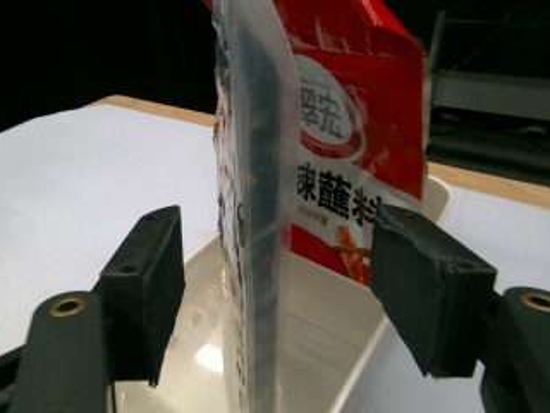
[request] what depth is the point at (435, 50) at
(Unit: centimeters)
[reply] 151.8
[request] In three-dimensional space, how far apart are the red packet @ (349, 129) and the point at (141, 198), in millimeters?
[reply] 294
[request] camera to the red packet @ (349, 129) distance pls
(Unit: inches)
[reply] 8.2
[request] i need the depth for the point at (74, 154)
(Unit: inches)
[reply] 20.6
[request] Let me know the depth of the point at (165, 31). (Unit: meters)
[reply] 1.513
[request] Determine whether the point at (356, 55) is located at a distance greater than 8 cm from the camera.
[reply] Yes.
